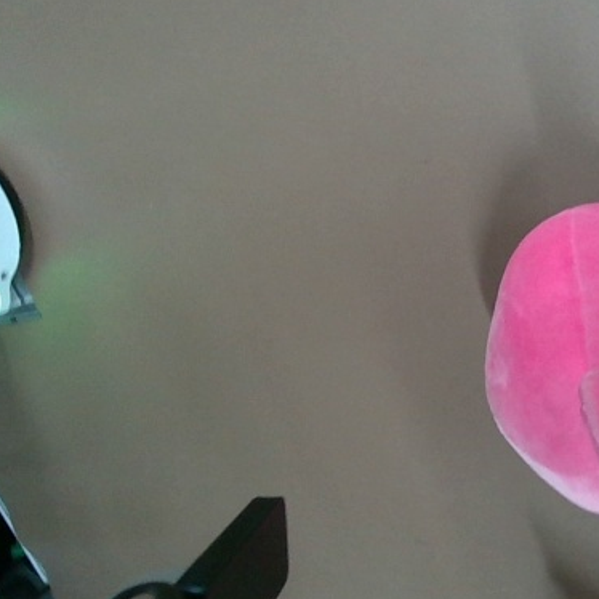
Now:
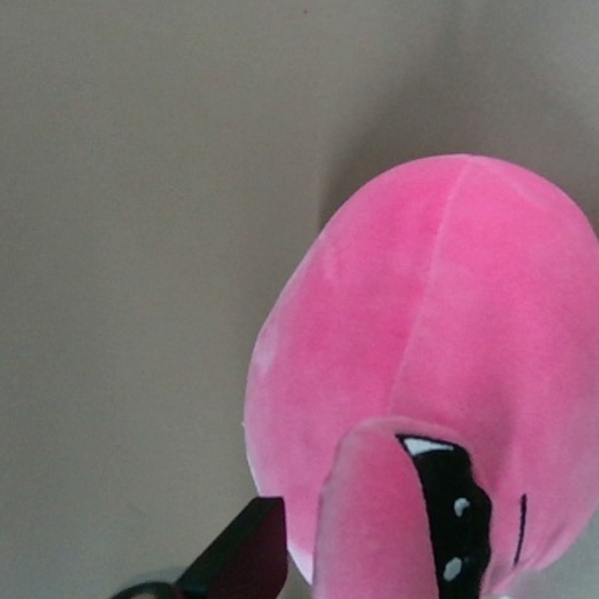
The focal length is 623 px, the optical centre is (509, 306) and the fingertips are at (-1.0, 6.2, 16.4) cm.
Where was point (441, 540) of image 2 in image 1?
out of view
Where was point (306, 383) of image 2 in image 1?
[536, 378]
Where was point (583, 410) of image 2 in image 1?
out of view
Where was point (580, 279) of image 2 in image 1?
out of view
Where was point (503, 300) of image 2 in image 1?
out of view
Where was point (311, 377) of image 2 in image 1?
[538, 373]
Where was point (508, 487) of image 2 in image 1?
out of view
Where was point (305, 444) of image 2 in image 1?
[550, 412]
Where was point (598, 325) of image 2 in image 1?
out of view
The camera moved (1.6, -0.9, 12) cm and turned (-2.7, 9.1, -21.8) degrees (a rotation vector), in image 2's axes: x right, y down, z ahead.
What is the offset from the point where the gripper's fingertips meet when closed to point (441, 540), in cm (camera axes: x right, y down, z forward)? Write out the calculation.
In image 1: out of view, so can't triangulate
Estimated depth ≈ 14.2 cm
Right of the camera = (x - centre x) * depth / focal length = (441 - 509) * 14.2 / 623 = -1.5 cm
Down from the camera = (y - centre y) * depth / focal length = (540 - 306) * 14.2 / 623 = 5.3 cm
Offset = (right, down, depth) - fingertips = (-1.5, 5.3, 14.2) - (-1.0, 6.2, 16.4) = (-0.5, -0.9, -2.2) cm
Between the fingers? maybe
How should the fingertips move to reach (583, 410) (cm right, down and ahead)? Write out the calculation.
In image 1: out of view, so can't triangulate
Estimated depth ≈ 19.2 cm
Right of the camera = (x - centre x) * depth / focal length = (583 - 509) * 19.2 / 623 = 2.3 cm
Down from the camera = (y - centre y) * depth / focal length = (410 - 306) * 19.2 / 623 = 3.2 cm
Offset = (right, down, depth) - fingertips = (2.3, 3.2, 19.2) - (-1.0, 6.2, 16.4) = (3.3, -3.0, 2.8) cm
Between the fingers? no
